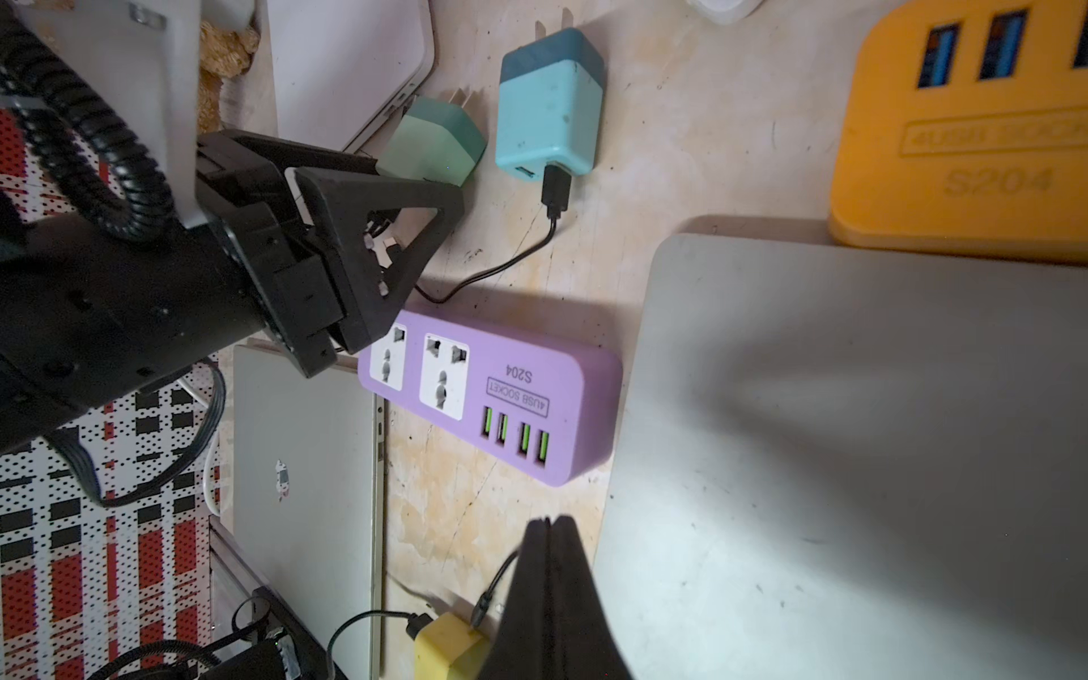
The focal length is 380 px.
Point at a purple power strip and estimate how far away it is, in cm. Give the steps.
Location: (488, 394)
Opposite edges: (474, 445), (503, 328)
Apparent span = sqrt((503 - 474)**2 + (445 - 328)**2) = 121 px
Physical span ~ 5.1 cm
Depth = focal length * physical span / apparent span = 380 * 5.1 / 121 = 16.0 cm
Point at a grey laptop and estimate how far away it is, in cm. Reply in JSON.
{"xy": [854, 441], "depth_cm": 10.6}
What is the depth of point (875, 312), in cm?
10.3
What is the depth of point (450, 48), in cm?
22.7
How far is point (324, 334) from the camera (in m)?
0.150
